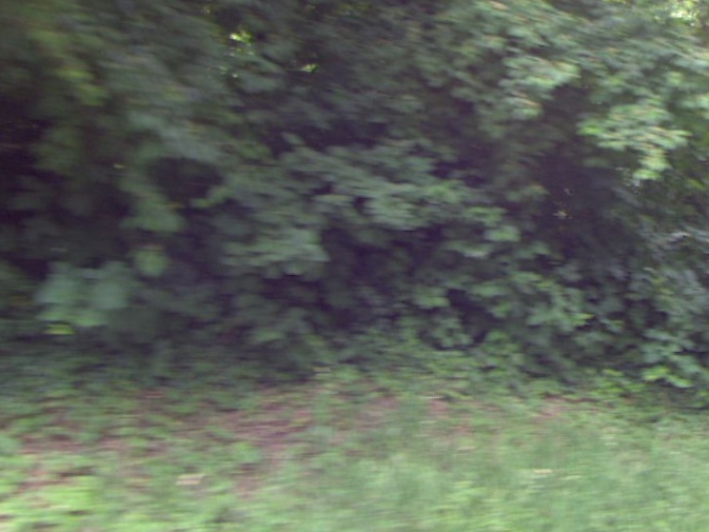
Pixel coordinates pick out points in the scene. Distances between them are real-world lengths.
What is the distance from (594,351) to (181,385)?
11.9 feet

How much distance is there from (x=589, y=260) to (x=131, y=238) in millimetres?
3677

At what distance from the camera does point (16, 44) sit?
5.31m

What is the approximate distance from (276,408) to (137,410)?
2.88 feet

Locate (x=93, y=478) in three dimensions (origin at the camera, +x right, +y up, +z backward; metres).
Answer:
(-1.36, -1.07, -5.40)

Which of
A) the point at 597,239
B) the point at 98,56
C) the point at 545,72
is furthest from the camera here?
the point at 597,239

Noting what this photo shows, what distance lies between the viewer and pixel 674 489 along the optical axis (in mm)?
6100

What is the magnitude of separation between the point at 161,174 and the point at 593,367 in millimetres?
3613

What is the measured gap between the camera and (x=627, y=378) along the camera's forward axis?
26.5 ft

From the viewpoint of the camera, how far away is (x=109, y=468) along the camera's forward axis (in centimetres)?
544

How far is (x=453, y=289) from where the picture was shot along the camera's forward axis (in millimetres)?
8203

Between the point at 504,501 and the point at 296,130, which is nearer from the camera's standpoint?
the point at 504,501

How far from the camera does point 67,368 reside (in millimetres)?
6367

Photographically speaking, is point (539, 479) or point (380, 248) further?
point (380, 248)

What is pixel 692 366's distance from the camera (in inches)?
336

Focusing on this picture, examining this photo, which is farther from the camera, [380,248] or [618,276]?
[618,276]

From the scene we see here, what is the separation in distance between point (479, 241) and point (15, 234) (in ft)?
10.4

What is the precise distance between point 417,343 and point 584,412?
1305mm

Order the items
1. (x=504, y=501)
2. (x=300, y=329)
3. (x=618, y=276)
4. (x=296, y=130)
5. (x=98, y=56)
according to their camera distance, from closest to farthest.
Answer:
(x=98, y=56) → (x=504, y=501) → (x=300, y=329) → (x=296, y=130) → (x=618, y=276)

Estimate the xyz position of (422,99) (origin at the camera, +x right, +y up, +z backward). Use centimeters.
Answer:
(49, 113, -744)

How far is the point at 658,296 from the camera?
26.8ft

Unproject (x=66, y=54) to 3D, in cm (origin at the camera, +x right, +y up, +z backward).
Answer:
(-136, 96, -503)

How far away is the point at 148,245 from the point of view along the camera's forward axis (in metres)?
6.25
